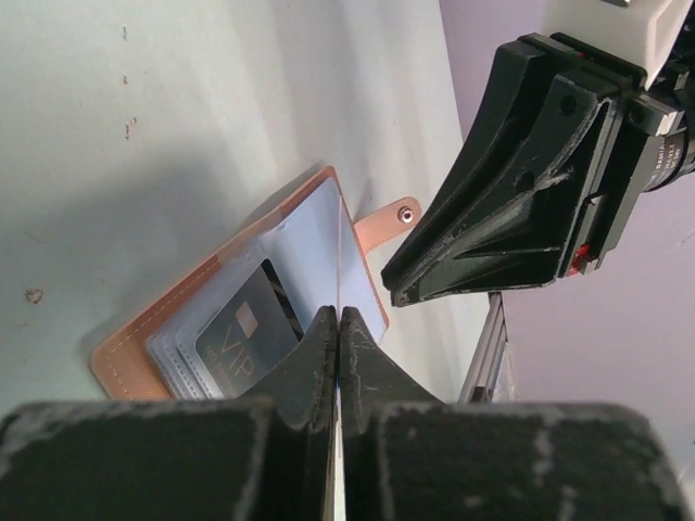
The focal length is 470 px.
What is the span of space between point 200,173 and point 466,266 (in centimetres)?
12.7

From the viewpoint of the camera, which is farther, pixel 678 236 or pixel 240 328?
pixel 678 236

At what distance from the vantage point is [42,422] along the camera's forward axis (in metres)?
0.033

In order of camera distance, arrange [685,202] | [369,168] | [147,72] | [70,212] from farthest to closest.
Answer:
[685,202]
[369,168]
[147,72]
[70,212]

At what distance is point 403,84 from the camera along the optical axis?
0.385m

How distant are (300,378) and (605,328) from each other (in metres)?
0.673

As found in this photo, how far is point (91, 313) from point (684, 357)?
0.723m

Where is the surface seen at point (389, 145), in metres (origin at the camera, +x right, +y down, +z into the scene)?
(0.030, -0.084, 0.341)

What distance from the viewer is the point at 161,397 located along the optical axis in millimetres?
139

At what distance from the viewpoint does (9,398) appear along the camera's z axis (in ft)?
0.348

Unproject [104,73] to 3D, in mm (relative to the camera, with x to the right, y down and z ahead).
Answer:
(-72, -55, 136)

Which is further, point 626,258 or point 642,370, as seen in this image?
point 642,370

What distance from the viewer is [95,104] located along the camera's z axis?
0.434ft

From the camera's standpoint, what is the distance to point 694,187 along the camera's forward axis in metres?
0.549

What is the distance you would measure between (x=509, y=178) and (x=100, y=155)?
152 mm

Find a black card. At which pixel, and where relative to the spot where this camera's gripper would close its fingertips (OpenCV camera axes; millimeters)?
[240,337], offset (-34, 8, 11)

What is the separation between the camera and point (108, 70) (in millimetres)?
137

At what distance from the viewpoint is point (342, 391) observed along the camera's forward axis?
8.6 centimetres
